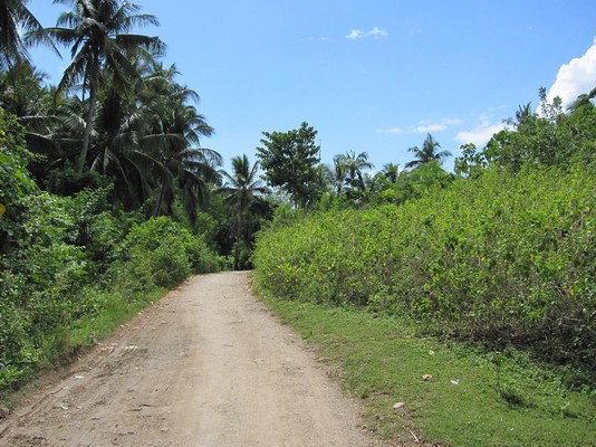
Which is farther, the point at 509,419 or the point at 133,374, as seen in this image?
the point at 133,374

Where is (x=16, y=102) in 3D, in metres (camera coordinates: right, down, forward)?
(-13.85, -5.95, 23.95)

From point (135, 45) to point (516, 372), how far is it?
23602 mm

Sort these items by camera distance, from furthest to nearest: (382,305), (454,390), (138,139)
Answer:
(138,139)
(382,305)
(454,390)

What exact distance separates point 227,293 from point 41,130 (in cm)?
1706

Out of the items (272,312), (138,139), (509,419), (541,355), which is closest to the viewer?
(509,419)

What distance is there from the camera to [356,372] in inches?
235

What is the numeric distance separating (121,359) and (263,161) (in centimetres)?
2735

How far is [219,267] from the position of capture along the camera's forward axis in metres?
31.7

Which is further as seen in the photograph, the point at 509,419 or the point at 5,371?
the point at 5,371

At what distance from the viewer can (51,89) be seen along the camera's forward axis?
29.3m

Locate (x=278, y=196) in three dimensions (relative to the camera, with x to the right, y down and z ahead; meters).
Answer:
(-1.74, -2.43, 43.84)

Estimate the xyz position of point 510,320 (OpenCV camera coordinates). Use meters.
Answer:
(2.65, 1.20, 6.25)

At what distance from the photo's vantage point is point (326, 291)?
35.6 feet

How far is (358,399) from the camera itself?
525 cm

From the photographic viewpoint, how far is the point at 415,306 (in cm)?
758

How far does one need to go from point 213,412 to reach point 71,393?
177cm

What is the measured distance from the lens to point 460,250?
6843 millimetres

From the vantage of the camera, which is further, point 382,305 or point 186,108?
point 186,108

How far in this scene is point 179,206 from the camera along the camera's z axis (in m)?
43.0

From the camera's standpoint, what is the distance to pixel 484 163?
1441cm

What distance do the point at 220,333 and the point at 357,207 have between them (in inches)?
555

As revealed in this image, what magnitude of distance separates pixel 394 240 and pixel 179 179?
28.0 meters
